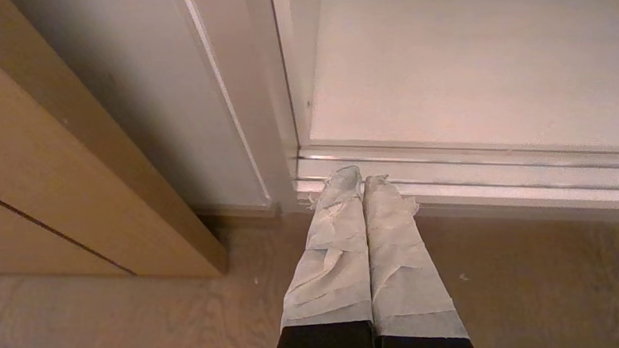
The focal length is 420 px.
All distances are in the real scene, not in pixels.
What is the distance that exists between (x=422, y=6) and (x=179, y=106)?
2.009ft

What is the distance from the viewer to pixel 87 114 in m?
0.341

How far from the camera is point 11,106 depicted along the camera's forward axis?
0.294m

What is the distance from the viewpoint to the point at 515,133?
731 millimetres

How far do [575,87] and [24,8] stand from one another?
83.0 centimetres

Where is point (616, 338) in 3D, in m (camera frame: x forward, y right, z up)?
(0.634, 0.488, -0.262)

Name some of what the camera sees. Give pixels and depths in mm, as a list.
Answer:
- wooden panel [2,157]: 361 mm
- wooden floor [99,344]: 691 mm

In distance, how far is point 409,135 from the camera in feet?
2.435

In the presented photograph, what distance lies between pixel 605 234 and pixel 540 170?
0.171 meters

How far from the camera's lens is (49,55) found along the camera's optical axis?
30.0 cm

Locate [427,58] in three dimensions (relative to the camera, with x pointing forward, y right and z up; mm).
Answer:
(815, 227, 221)

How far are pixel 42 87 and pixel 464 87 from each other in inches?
26.92

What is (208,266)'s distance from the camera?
2.145 ft

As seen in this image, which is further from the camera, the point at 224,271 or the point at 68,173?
the point at 224,271

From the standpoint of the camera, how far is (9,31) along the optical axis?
0.877 feet

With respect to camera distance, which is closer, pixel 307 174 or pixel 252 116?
pixel 252 116

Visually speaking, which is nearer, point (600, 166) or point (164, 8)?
point (164, 8)

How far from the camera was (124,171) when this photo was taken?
392mm
